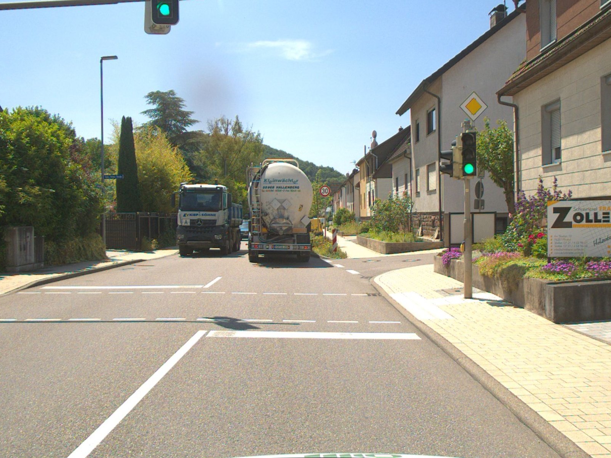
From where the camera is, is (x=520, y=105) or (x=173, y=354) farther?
(x=520, y=105)

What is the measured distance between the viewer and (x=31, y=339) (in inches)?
324

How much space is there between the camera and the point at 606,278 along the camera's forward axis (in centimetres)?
959

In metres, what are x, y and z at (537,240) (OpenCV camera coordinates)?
(4.70, 0.23, 12.39)

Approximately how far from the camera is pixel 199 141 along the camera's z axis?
2783 inches

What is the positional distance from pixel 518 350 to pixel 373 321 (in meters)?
3.11

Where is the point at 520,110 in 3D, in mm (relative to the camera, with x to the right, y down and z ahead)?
(6217, -3266, 17645)

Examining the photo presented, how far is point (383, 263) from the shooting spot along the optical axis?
886 inches

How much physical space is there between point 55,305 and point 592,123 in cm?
1172

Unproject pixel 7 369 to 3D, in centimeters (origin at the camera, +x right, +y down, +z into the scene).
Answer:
(-313, 141, 657)

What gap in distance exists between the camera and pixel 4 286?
1498 centimetres

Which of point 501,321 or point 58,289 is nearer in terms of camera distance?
point 501,321

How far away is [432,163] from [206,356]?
25324 millimetres

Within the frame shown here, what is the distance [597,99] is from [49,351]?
1157 centimetres

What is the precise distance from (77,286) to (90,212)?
897cm

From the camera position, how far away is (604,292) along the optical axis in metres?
9.29

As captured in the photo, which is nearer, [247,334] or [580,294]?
[247,334]

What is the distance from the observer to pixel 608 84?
1277 centimetres

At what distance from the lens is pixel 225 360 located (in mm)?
7057

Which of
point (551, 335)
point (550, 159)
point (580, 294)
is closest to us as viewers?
point (551, 335)

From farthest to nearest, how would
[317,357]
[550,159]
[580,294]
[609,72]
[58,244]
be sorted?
[58,244]
[550,159]
[609,72]
[580,294]
[317,357]

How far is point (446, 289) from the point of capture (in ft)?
44.9

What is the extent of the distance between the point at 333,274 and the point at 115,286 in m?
6.64
